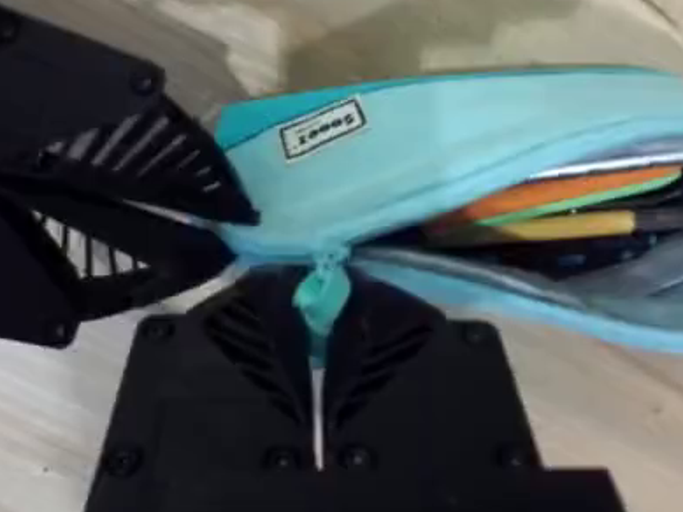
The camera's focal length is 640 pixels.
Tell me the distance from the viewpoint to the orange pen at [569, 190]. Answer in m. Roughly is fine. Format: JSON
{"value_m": 0.26}
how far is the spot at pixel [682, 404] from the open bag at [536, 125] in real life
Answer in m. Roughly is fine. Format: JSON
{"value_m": 0.22}
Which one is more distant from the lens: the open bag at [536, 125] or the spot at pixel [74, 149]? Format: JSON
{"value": "open bag at [536, 125]"}
